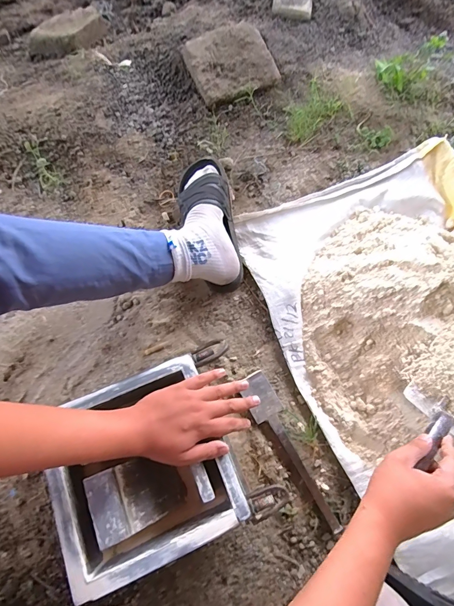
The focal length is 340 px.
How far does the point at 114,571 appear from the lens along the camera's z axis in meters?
0.433

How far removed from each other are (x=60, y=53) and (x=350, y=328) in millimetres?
1266

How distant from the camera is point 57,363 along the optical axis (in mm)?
657

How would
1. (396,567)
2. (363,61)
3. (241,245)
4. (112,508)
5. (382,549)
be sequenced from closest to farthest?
(382,549) < (112,508) < (396,567) < (241,245) < (363,61)

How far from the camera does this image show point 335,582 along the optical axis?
0.334 m

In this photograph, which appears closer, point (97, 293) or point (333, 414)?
point (97, 293)

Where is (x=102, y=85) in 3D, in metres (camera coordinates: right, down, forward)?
(-0.326, -0.567, 0.884)

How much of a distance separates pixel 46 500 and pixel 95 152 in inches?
28.37

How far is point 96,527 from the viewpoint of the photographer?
0.447 meters

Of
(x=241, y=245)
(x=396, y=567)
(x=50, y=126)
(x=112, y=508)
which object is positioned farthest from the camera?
(x=50, y=126)

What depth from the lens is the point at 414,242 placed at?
2.175ft

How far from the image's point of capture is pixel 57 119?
0.811 metres

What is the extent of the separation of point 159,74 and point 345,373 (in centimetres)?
88.9

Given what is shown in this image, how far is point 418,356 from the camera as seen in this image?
566 mm

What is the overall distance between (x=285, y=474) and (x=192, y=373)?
24.7cm

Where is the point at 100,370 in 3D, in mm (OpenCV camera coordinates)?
(-244, 129, 649)

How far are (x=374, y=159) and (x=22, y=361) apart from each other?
2.904 ft

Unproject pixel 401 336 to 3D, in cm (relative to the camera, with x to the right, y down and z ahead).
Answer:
(31.2, 6.0, 60.5)

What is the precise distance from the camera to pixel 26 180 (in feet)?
2.559

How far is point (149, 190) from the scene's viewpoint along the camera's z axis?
78.1 cm

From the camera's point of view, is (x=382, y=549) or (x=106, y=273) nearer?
(x=382, y=549)

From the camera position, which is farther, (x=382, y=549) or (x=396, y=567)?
(x=396, y=567)

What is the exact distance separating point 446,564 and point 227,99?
1.010m
